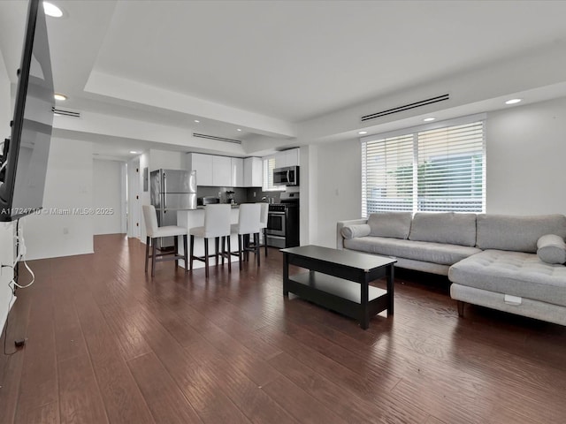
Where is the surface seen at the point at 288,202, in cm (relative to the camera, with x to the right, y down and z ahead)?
(13, -21, 611)

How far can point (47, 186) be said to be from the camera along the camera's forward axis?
16.6 ft

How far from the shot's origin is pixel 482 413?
1.41 meters

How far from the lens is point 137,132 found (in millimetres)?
4934

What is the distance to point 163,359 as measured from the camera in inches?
74.2

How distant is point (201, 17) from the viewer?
2.20 metres

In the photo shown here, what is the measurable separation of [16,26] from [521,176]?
516 centimetres

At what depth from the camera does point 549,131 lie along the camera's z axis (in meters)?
3.26

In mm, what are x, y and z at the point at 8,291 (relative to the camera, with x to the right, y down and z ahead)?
(-2552, 744, 2559)

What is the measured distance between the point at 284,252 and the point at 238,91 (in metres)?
2.27

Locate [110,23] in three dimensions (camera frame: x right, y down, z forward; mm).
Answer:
(-1424, -1563, 2279)

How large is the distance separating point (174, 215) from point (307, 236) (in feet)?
9.66

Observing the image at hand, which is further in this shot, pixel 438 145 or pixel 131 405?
pixel 438 145

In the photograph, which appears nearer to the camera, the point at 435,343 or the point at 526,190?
the point at 435,343

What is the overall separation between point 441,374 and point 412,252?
6.37 feet

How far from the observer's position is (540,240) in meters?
2.78

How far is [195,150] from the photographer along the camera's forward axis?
19.9 feet

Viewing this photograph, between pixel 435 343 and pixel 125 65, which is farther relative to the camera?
pixel 125 65

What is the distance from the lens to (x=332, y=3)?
81.1 inches

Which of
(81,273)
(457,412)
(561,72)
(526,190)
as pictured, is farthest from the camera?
(81,273)

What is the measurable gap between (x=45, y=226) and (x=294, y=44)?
5.45 metres

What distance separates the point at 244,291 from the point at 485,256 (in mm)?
2646

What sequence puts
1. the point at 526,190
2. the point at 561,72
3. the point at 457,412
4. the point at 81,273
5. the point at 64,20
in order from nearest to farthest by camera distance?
the point at 457,412
the point at 64,20
the point at 561,72
the point at 526,190
the point at 81,273
